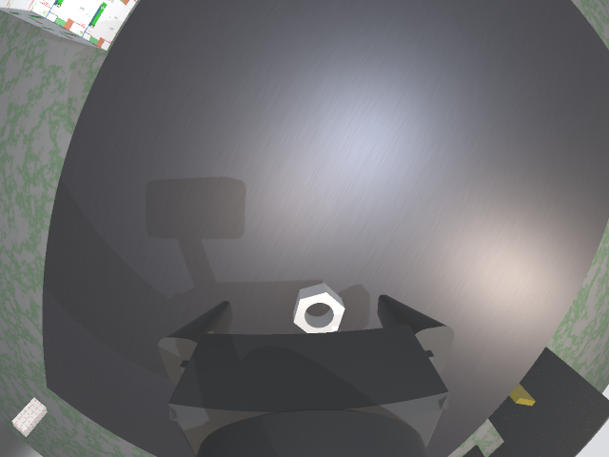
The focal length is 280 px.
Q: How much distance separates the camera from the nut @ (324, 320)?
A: The distance from the camera to the nut @ (324, 320) is 20.1 cm.
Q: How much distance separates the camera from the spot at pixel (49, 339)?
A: The distance from the camera to the spot at pixel (49, 339) is 21.2 cm.
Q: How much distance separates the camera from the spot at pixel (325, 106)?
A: The distance from the camera to the spot at pixel (325, 106) is 17.8 cm.
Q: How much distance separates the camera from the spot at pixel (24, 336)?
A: The distance from the camera to the spot at pixel (24, 336) is 125.2 cm.
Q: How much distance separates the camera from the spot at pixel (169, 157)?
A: The distance from the camera to the spot at pixel (169, 157) is 18.1 cm.
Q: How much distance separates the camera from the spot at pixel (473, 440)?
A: The distance from the camera to the spot at pixel (473, 440) is 154.3 cm.
